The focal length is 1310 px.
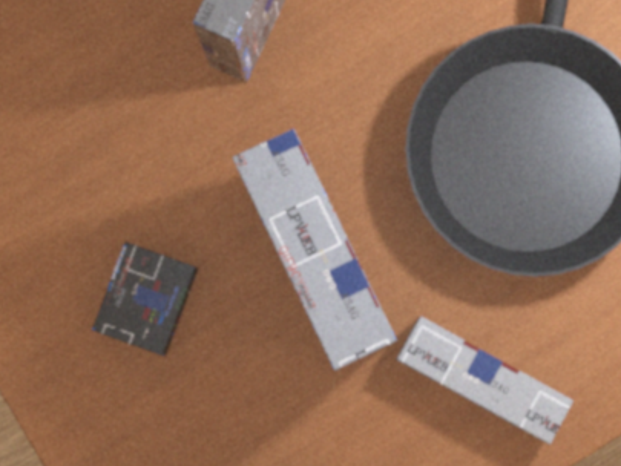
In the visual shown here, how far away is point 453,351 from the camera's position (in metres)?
1.209

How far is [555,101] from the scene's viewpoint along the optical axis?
126.6cm

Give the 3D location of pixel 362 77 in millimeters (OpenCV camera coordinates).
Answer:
(51, -152, 1276)

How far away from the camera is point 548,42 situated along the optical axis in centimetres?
124.7

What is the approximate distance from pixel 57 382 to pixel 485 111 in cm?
48.6

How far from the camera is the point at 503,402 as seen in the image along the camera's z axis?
120.3 centimetres

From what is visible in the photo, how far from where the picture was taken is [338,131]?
1271 mm

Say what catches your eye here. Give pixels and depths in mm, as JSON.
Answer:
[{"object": "pan", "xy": [535, 137], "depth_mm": 1263}, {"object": "box", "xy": [144, 299], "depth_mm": 1228}]

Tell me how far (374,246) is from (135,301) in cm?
23.3

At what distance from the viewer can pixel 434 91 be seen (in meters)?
1.243

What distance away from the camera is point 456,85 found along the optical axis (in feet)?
4.141

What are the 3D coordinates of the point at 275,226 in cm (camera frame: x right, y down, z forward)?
(-3.0, -0.6, 110.4)

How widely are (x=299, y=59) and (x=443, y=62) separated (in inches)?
5.70

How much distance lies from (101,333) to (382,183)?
30.2 centimetres

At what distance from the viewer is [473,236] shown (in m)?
1.248
